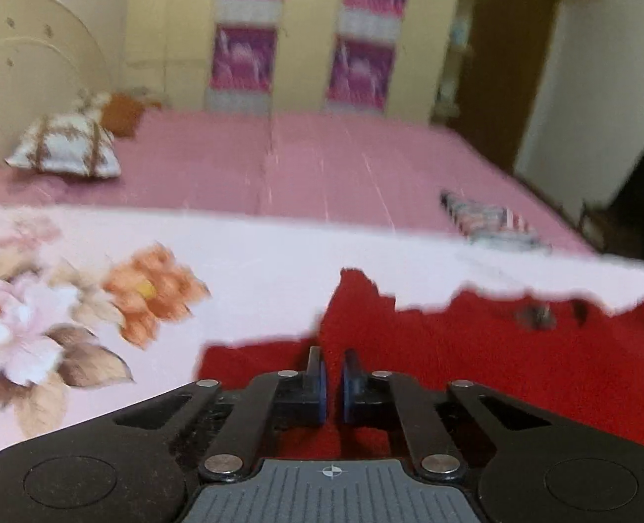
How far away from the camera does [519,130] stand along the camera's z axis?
2794mm

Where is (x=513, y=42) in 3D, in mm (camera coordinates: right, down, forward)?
(1528, -1807, 2340)

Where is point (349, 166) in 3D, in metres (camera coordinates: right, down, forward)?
(0.086, -0.299, 1.140)

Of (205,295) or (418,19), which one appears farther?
(418,19)

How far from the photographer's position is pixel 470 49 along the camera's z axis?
2.39m

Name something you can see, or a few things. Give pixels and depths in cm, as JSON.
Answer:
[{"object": "red garment", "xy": [505, 371], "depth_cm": 17.2}]

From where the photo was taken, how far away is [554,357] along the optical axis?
0.598 ft

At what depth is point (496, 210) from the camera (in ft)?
3.45

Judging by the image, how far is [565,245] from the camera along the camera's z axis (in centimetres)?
98.1

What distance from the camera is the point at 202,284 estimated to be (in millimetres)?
237

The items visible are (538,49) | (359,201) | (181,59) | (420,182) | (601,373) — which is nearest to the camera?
(601,373)

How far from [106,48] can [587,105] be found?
10.654ft

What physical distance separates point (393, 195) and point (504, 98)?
2.40 metres

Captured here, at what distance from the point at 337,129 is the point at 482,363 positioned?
147.1 cm

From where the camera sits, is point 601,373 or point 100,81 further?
point 100,81

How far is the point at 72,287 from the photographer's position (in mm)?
211

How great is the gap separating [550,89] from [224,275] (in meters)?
3.37

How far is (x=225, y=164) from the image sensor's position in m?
1.19
